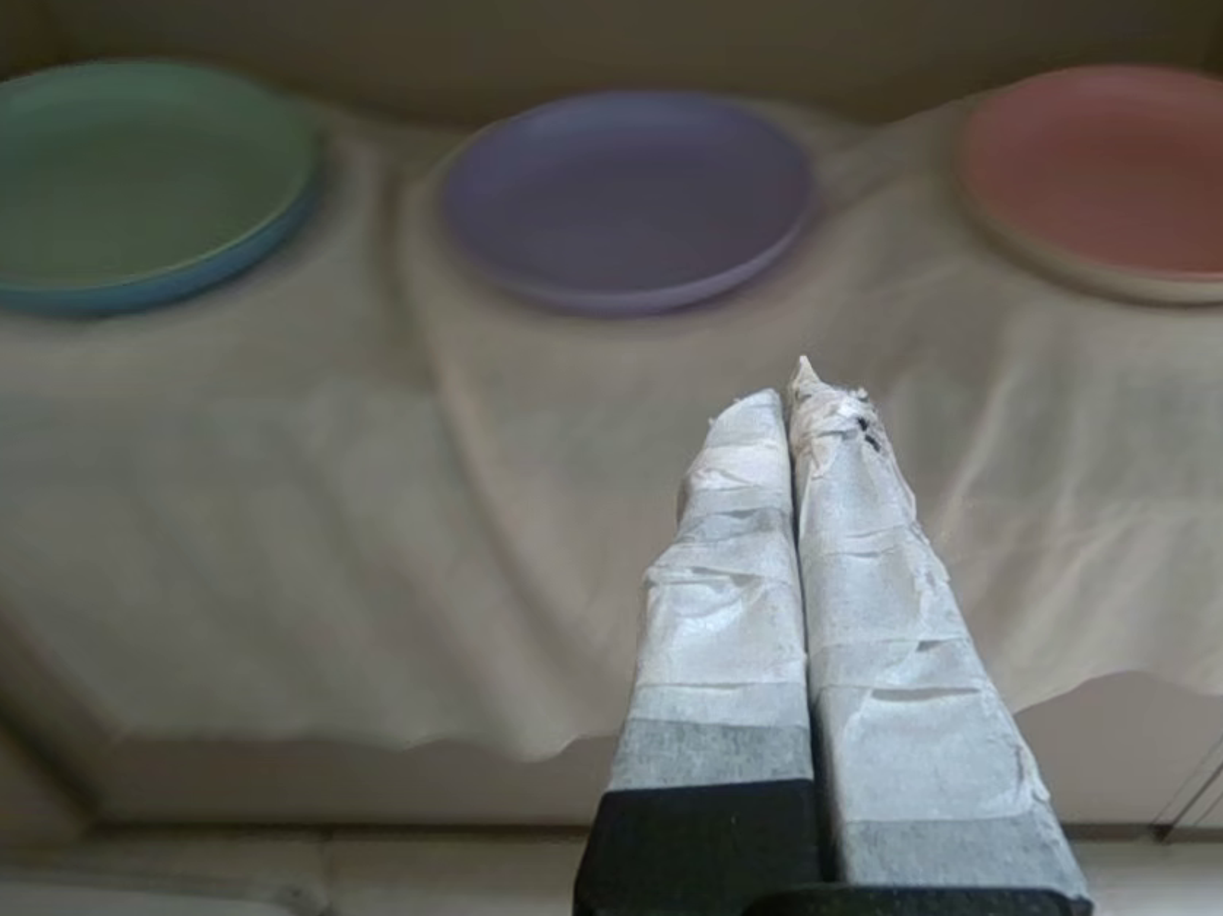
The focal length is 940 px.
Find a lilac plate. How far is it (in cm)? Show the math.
Pixel: (632, 196)
Endpoints: (440, 211), (815, 196)
Span in the image = sqrt((815 - 440)^2 + (211 - 196)^2) = 375 px
Real span ≈ 19.3 cm
Depth = focal length * real span / span in the image = 940 * 19.3 / 375 = 48.4 cm
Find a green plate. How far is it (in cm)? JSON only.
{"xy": [98, 169], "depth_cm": 50.7}
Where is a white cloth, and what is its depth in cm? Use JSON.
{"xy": [475, 519], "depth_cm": 45.3}
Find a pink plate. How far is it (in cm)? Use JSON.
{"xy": [1160, 178], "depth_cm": 52.6}
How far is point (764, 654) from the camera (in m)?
0.084
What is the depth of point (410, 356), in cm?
44.2
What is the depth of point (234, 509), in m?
0.453
